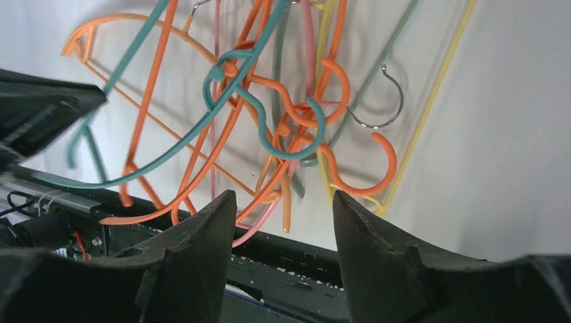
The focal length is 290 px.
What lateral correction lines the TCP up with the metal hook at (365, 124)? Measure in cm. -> right: 7.6
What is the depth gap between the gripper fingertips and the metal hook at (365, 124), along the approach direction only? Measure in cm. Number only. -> 12.1
